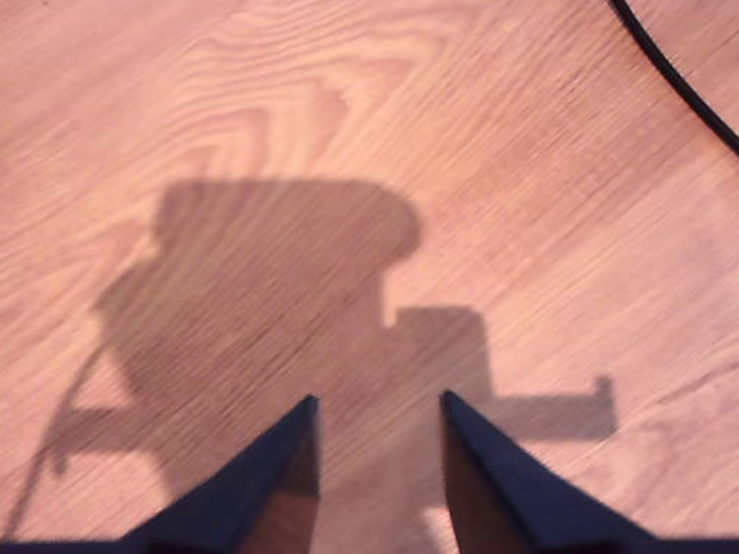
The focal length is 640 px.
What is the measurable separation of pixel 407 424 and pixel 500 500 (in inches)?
5.15

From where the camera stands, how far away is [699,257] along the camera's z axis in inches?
9.15

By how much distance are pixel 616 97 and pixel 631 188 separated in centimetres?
3.7

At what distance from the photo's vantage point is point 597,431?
8.62 inches

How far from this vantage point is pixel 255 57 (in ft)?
0.818

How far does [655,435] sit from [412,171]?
125mm

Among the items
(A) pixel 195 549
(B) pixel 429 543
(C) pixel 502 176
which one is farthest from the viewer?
(C) pixel 502 176

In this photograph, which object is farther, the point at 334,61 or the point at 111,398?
the point at 334,61

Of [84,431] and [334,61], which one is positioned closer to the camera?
[84,431]

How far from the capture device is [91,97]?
0.245 metres

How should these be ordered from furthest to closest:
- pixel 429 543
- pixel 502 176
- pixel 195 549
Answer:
pixel 502 176 > pixel 429 543 > pixel 195 549

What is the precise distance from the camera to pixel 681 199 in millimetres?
237

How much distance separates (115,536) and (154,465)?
0.081 feet

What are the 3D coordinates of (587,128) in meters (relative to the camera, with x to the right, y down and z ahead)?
(0.082, -0.056, 0.243)

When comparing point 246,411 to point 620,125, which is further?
point 620,125

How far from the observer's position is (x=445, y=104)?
0.245m

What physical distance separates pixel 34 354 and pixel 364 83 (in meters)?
0.155

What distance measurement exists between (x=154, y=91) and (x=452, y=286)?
0.135 m

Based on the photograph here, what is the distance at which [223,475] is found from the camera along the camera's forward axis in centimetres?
9.7

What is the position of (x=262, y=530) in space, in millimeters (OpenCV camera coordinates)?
(-15, 36, 90)

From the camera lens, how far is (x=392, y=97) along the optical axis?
246 mm

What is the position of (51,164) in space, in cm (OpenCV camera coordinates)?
(-11.8, -4.2, 23.9)

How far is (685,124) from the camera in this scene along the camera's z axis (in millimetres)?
243
